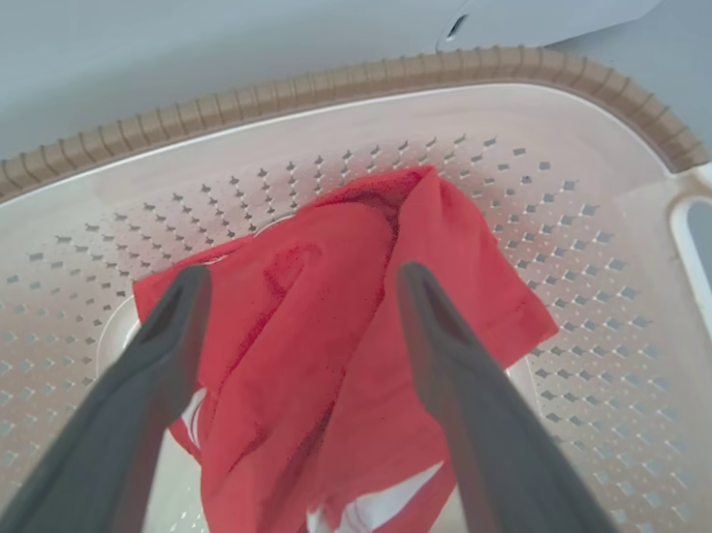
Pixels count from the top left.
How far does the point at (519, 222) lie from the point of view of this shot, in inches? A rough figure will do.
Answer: 11
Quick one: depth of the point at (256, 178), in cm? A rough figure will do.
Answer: 20
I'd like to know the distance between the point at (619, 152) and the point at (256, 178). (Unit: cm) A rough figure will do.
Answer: 15
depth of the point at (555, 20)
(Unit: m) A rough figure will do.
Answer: 0.26
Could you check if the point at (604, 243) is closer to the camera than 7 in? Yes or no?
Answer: no
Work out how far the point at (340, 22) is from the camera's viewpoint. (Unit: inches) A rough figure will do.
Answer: 8
